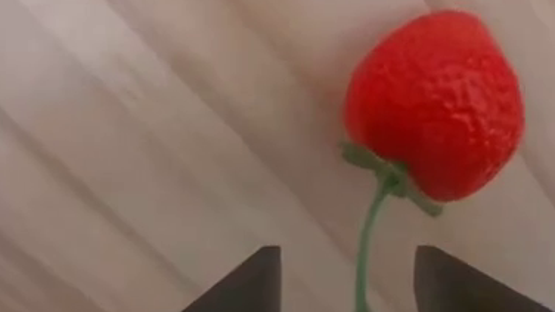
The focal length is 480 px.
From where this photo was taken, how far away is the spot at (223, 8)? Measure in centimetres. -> The spot at (223, 8) has a depth from the camera of 11.3 centimeters.
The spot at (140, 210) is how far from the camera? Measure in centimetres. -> The camera depth at the spot at (140, 210) is 12.6 centimeters.
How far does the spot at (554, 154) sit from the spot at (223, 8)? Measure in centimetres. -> Measured in 3D, the distance from the spot at (223, 8) to the spot at (554, 154) is 9.8 centimeters.
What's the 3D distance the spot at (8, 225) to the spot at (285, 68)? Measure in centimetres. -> The spot at (8, 225) and the spot at (285, 68) sit about 7.9 centimeters from each other.
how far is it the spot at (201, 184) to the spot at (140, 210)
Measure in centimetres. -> A string stretched from the spot at (201, 184) to the spot at (140, 210) would measure 1.7 centimeters.
